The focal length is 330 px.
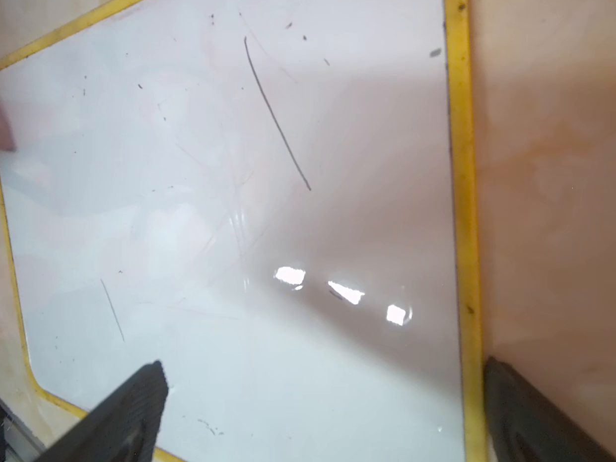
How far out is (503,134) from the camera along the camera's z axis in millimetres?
87

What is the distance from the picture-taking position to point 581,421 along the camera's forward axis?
93mm

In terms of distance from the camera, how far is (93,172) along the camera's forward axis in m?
0.178

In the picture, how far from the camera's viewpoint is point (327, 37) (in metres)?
0.104

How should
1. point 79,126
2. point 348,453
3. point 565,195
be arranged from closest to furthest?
point 565,195 < point 348,453 < point 79,126

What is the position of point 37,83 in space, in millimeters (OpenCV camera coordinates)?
(-157, -81, 192)

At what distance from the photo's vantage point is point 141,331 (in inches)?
7.13

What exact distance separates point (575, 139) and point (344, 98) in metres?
0.063

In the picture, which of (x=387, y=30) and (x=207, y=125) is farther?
(x=207, y=125)

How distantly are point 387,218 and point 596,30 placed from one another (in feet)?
0.223

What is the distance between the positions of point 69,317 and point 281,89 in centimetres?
19.6

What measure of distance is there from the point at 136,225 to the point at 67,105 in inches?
3.03

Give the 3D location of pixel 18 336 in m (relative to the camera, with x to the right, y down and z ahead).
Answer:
(-0.213, 0.071, 0.259)

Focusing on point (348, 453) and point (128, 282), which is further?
point (128, 282)

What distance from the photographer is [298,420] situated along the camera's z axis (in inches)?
5.58

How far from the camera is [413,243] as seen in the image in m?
0.105

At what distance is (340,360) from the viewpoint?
0.416 feet

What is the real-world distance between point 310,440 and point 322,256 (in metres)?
0.072

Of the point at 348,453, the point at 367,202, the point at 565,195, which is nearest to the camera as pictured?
the point at 565,195

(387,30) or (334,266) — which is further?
(334,266)

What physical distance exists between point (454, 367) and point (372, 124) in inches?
2.98

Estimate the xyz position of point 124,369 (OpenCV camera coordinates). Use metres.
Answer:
(-0.102, 0.071, 0.195)

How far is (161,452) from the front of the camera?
192mm
